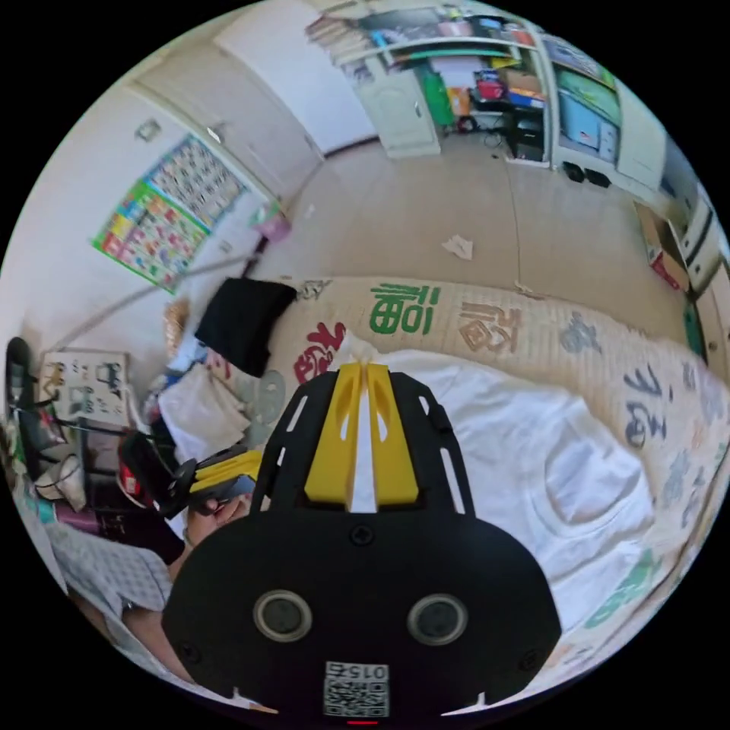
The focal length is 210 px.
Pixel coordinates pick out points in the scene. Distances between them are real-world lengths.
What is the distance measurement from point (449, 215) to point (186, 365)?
1521 mm

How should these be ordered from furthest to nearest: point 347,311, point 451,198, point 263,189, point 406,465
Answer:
point 263,189 → point 451,198 → point 347,311 → point 406,465

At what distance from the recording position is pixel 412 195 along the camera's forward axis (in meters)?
0.93

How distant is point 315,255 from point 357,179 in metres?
0.77

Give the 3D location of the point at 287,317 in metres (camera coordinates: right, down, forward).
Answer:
(-0.145, -0.098, 0.371)

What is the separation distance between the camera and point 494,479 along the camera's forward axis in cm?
18.7

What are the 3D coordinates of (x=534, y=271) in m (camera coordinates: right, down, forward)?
(0.648, -0.380, 0.619)

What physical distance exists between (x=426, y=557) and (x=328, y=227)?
4.711 ft

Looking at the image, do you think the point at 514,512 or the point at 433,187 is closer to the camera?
the point at 514,512

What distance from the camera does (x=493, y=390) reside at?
21.4 centimetres

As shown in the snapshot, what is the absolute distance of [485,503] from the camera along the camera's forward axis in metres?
0.18

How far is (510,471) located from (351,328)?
0.28m

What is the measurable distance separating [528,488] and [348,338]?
0.30m

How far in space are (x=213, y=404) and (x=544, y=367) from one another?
54.7cm

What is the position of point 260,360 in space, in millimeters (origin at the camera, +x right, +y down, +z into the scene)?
(-197, -20, 369)

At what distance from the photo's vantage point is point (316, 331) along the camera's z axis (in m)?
0.33

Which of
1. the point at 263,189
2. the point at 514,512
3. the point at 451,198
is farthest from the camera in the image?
the point at 263,189

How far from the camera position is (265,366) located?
14.71 inches

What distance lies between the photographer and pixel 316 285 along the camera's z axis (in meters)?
0.37

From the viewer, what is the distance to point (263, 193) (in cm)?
120.3

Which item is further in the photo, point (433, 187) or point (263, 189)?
point (263, 189)

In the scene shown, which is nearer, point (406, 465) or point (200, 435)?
point (406, 465)

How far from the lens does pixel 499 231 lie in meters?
0.67
